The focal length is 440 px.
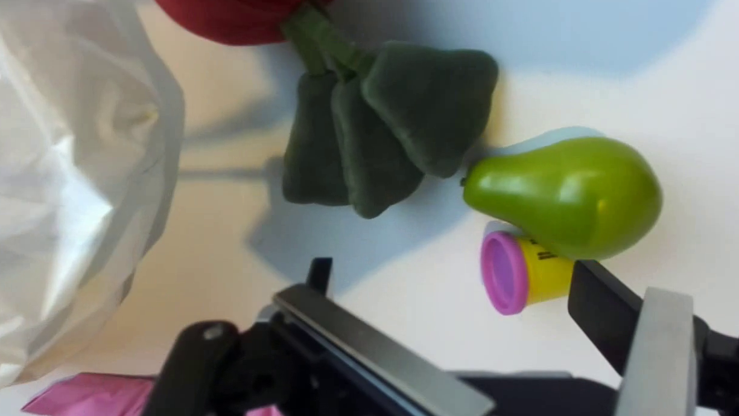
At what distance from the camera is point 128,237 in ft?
0.73

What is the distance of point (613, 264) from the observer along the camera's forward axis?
302mm

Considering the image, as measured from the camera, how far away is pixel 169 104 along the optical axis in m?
0.24

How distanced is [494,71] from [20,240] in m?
0.23

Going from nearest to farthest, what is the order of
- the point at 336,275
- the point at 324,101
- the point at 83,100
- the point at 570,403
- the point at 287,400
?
the point at 570,403
the point at 287,400
the point at 83,100
the point at 324,101
the point at 336,275

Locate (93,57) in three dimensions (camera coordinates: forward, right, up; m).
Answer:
(0.177, -0.110, 0.060)

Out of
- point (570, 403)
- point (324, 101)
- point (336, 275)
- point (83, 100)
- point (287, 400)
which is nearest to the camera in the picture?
point (570, 403)

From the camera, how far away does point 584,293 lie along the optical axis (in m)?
0.15

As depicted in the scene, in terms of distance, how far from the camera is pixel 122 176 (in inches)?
7.50

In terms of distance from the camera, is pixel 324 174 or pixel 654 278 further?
pixel 654 278

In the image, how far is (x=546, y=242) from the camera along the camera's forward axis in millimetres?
241

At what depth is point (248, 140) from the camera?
25.1cm

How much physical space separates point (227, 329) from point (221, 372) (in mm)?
14

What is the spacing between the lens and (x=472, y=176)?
251 mm

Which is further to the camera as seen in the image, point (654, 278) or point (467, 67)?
point (654, 278)

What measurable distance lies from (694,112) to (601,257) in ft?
0.33

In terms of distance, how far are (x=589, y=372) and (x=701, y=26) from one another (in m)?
0.26

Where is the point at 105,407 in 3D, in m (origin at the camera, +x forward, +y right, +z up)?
(0.315, -0.188, -0.142)

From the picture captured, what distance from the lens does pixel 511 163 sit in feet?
0.79

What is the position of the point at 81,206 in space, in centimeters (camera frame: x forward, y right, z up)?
(17.9, -11.6, 0.0)

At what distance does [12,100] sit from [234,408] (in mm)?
144

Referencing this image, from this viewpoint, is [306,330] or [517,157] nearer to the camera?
[306,330]

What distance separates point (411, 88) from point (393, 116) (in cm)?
1.5
